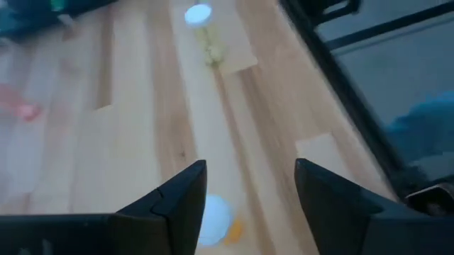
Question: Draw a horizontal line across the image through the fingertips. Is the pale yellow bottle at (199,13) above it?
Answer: yes

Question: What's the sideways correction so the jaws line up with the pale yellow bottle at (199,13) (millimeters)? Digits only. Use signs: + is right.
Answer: -39

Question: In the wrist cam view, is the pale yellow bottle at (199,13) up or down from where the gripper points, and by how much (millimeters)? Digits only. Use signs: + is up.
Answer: 85

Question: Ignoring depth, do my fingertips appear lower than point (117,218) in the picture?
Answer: no

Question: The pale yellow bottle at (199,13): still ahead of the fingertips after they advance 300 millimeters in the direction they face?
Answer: no

